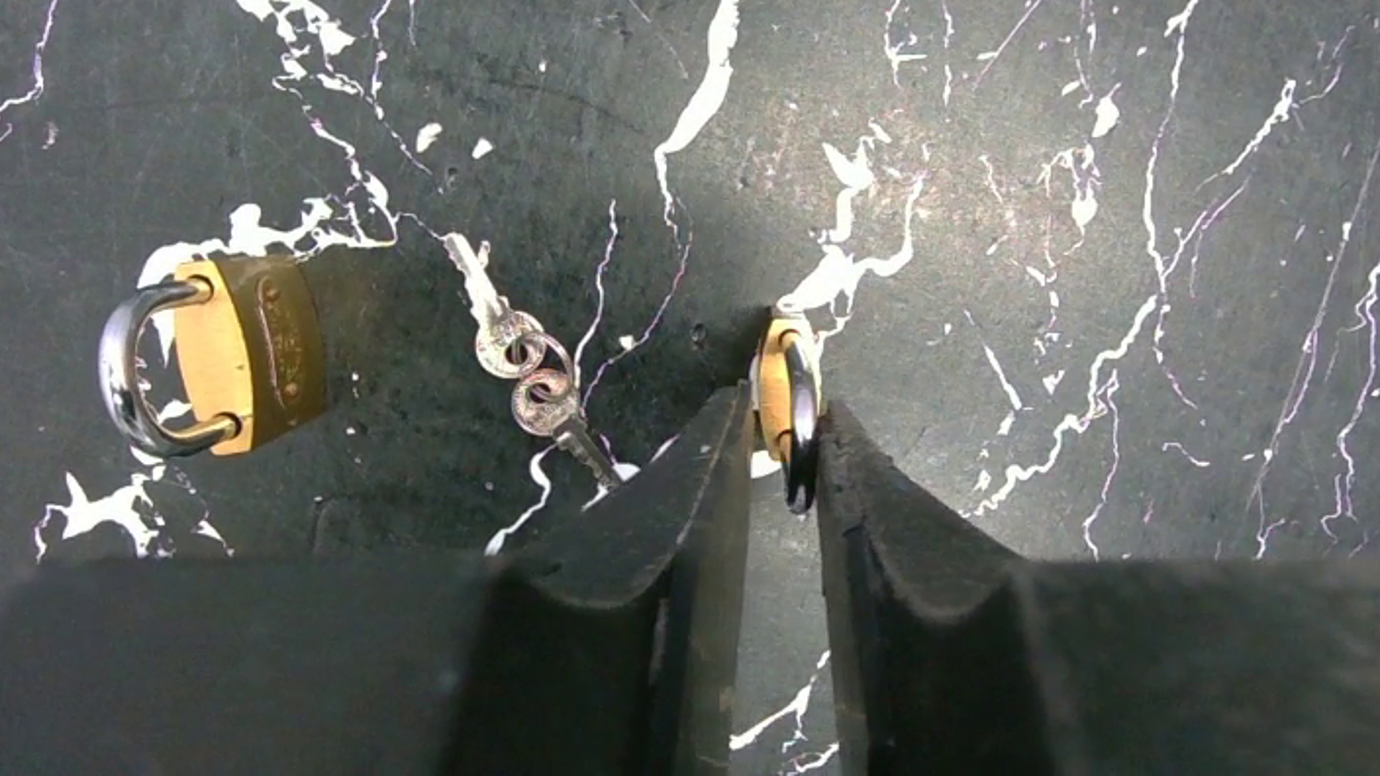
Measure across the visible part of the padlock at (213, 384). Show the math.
True size ~ 3.6 cm
Edge pixels: (204, 261), (218, 452)
Apparent size = sqrt((218 - 204)**2 + (452 - 261)**2) = 192 px
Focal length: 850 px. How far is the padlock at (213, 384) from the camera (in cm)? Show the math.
Depth = focal length * true size / apparent size = 850 * 3.6 / 192 = 15.9 cm
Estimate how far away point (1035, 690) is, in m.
0.036
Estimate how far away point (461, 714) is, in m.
0.037
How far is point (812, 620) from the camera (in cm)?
20.6
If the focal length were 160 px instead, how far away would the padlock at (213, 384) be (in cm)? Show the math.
Depth = focal length * true size / apparent size = 160 * 3.6 / 192 = 3.0 cm
